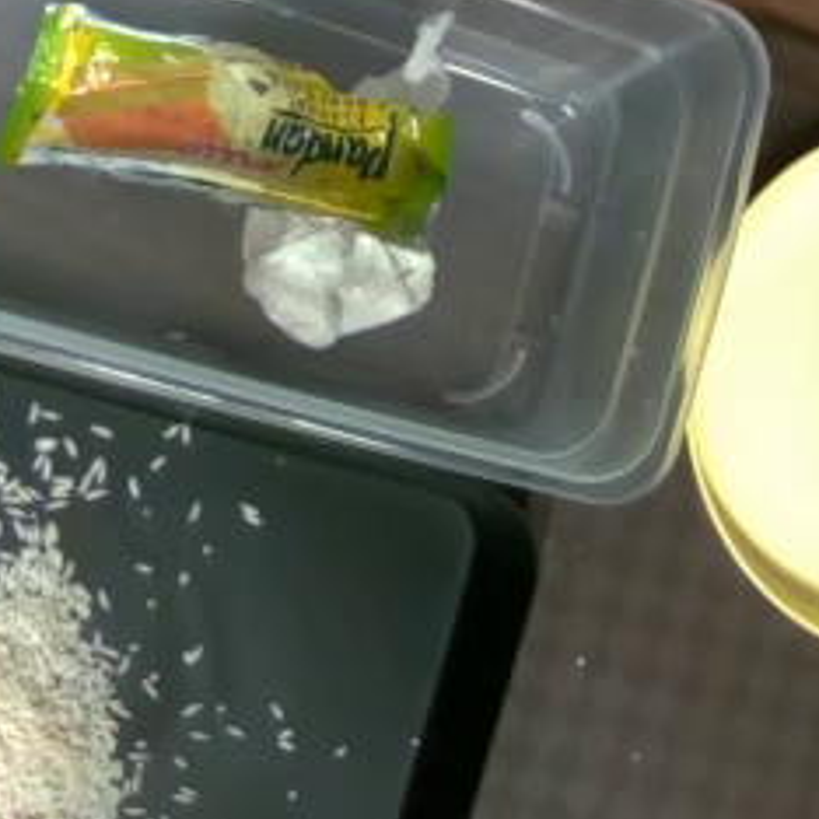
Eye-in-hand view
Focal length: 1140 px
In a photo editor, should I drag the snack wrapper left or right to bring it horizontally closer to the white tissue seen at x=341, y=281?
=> right
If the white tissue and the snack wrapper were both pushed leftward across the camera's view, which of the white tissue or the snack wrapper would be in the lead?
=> the snack wrapper
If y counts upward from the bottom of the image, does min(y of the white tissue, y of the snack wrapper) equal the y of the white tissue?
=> yes
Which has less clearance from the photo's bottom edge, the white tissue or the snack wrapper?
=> the white tissue
